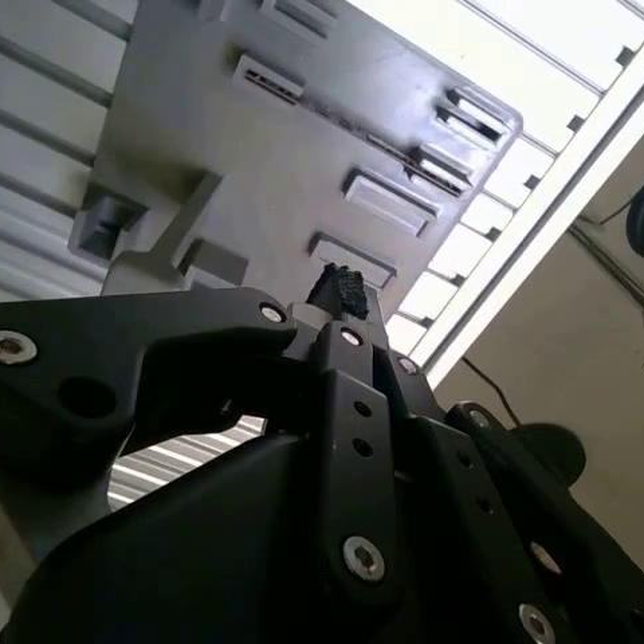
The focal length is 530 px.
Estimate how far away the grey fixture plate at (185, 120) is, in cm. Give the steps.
Physical size ≈ 21.6 cm
Edge pixels: (119, 81), (466, 206)
Size in pixels = sqrt((466 - 119)^2 + (206 - 81)^2) = 369 px
Distance = focal length * physical size / size in pixels = 530 * 21.6 / 369 = 31.0 cm
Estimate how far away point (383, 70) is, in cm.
28.9
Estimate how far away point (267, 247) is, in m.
0.35
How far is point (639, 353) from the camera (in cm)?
137.2
